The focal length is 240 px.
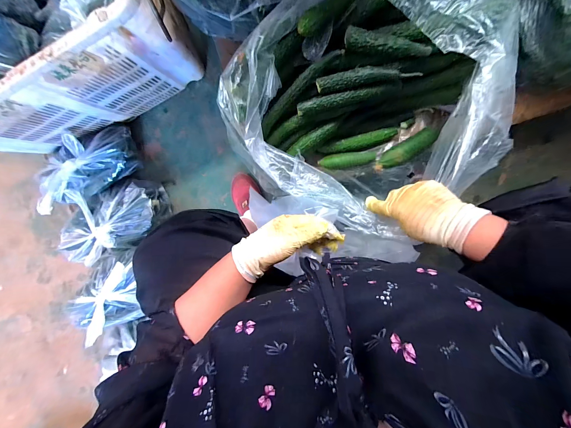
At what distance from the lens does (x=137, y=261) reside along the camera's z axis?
0.34 meters

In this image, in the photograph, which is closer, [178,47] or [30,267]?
[178,47]

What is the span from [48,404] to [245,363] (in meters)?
1.28

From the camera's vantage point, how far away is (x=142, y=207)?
0.75 m

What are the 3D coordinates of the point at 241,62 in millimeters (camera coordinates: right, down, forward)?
(-81, -278, 444)

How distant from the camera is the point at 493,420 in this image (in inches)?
5.31

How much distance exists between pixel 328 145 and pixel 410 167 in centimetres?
18.9

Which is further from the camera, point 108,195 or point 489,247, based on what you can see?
point 108,195

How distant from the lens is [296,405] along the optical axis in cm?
16.1

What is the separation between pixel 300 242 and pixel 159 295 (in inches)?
8.35

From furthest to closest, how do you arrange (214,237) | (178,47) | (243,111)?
(178,47) → (243,111) → (214,237)

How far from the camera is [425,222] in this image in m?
0.33

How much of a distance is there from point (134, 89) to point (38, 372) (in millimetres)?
1152

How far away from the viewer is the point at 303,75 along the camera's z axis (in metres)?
0.47

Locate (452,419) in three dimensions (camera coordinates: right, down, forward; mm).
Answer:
(94, 116, 137)

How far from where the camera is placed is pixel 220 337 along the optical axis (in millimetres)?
198

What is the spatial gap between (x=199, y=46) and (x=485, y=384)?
919mm

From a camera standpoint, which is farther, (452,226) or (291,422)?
(452,226)

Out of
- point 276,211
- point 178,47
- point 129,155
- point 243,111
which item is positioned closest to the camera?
point 243,111

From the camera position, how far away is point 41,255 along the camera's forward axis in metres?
0.92

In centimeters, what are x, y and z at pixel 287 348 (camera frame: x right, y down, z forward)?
(0.2, 10.3, 18.6)

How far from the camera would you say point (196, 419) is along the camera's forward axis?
0.16 meters

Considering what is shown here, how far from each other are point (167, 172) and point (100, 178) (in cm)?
19.7
